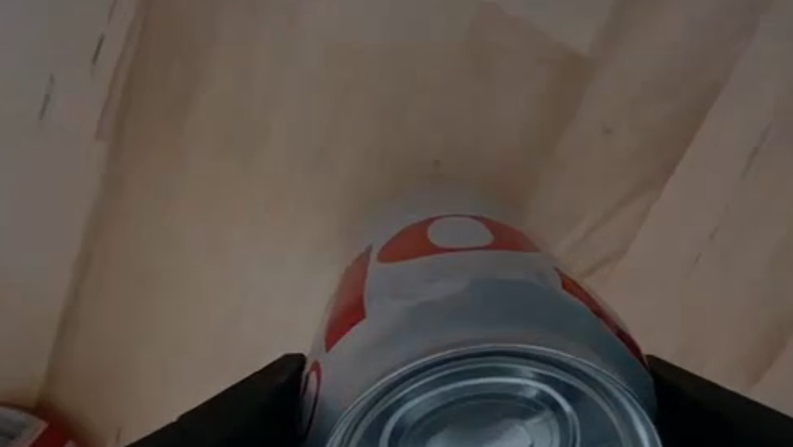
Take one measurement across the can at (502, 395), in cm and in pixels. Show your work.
Real size ≈ 5.9 cm
Endpoints: (304, 395), (653, 395)
Size in the image = 653 - 304 = 349 px
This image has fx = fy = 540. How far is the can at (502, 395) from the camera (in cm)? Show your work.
Depth = focal length * real size / size in the image = 540 * 5.9 / 349 = 9.1 cm
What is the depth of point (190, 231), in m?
0.187
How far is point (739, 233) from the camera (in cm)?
21.3
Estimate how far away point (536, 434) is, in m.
0.086
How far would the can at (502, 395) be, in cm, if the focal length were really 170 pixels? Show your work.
Depth = focal length * real size / size in the image = 170 * 5.9 / 349 = 2.9 cm
